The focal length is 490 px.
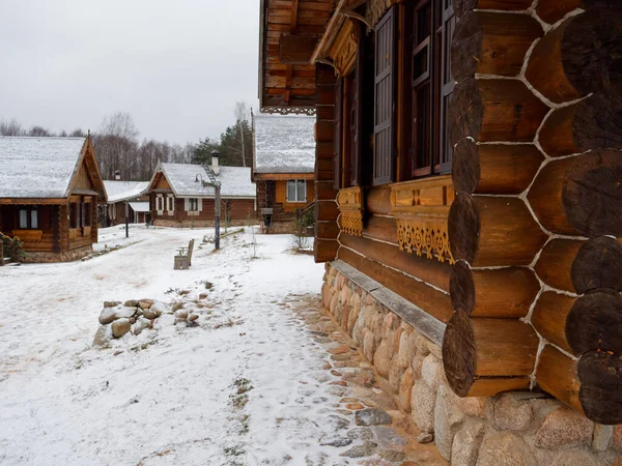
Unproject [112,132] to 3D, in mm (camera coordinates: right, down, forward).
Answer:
(-31799, -16190, 78438)

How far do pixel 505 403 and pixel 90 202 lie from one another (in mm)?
25785

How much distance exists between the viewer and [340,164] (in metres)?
7.55

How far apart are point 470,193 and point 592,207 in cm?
56

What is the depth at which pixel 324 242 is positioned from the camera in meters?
8.20

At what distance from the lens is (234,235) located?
24.8 meters

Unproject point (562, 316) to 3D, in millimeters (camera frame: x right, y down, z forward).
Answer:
(1125, 373, 2191)

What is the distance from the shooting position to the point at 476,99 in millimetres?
2367

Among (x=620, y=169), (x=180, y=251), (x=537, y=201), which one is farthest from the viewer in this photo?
(x=180, y=251)

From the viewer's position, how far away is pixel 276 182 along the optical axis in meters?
26.2

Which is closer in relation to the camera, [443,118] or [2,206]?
[443,118]

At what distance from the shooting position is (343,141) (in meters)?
7.32

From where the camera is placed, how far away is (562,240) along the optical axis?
224 cm

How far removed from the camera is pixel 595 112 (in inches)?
80.0

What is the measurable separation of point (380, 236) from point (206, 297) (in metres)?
5.87

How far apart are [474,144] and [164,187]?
3940 centimetres

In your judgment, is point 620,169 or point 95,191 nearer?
point 620,169

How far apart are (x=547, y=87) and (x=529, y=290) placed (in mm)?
974

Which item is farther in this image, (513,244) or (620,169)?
(513,244)

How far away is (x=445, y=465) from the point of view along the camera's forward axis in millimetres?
3258

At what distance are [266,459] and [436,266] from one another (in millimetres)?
1926

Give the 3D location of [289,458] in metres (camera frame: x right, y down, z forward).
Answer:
(-0.16, 1.67, 3.64)

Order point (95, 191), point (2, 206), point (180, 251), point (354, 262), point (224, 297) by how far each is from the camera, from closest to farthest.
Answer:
1. point (354, 262)
2. point (224, 297)
3. point (180, 251)
4. point (2, 206)
5. point (95, 191)
